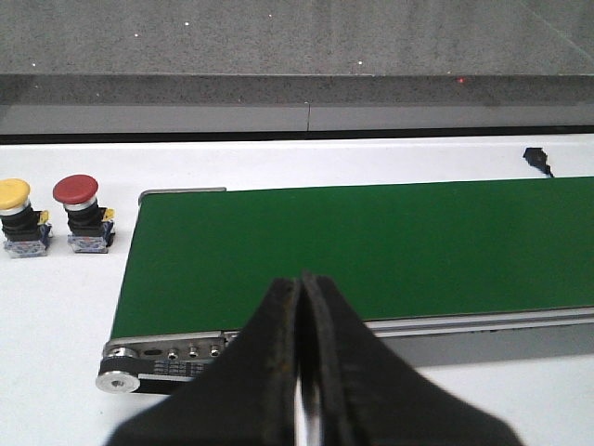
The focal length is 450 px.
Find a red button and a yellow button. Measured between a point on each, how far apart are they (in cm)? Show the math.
Red button: at (75, 190), depth: about 41.4 cm
Yellow button: at (15, 190), depth: about 41.2 cm
Offset in the image plane: about 5.3 cm
Depth offset = 41.4 - 41.2 = 0.2 cm
Straight-line distance = sqrt(offset in the image plane^2 + depth offset^2) = sqrt(5.3^2 + 0.2^2) = 5.3 cm
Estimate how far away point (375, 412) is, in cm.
6.1
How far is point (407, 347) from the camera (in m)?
0.392
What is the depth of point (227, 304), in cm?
33.7
